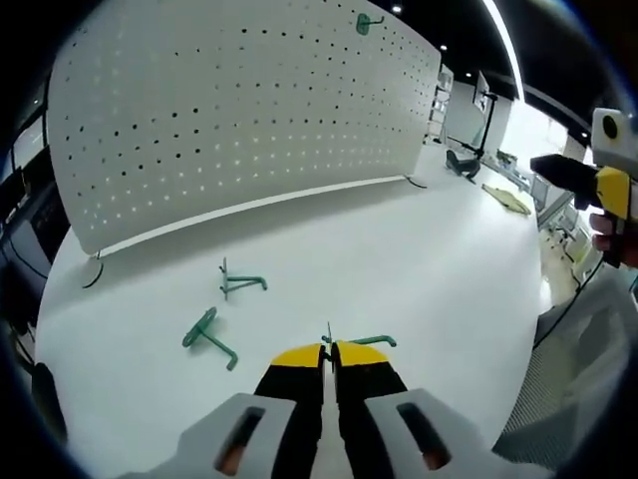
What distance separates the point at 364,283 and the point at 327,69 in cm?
29.3

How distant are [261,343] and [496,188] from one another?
3.500 ft

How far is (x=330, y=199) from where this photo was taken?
35.3cm

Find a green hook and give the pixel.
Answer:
(371, 341)

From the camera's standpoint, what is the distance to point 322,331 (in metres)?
0.17

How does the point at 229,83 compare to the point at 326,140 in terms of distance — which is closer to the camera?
the point at 229,83

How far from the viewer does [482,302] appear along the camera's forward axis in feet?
0.68

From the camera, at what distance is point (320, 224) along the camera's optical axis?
29.0cm

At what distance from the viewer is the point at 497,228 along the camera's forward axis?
1.278 feet

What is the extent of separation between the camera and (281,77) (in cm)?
20.3

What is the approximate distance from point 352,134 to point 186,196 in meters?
0.28

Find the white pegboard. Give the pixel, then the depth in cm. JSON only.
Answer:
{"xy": [239, 110], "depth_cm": 20.4}

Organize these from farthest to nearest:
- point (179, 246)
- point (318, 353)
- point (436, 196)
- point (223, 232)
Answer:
point (436, 196)
point (223, 232)
point (179, 246)
point (318, 353)

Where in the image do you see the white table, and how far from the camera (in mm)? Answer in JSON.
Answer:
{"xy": [439, 259], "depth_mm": 263}

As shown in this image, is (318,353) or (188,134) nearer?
(318,353)

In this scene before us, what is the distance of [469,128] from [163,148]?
5.42m

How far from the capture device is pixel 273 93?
0.698 ft

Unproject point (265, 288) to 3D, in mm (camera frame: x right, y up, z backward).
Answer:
(-56, -43, -195)

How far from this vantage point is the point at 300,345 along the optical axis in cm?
15.5

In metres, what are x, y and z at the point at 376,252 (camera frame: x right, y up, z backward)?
(0.065, -0.011, -0.258)
